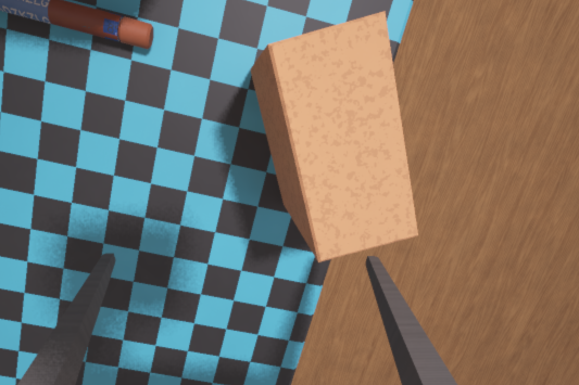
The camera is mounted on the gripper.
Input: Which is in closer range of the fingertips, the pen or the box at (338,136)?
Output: The box
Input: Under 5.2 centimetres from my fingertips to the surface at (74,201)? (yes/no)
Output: No
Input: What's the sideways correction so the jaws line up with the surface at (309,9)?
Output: Right by 2.9 centimetres
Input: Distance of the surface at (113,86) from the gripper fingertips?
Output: About 9.5 centimetres
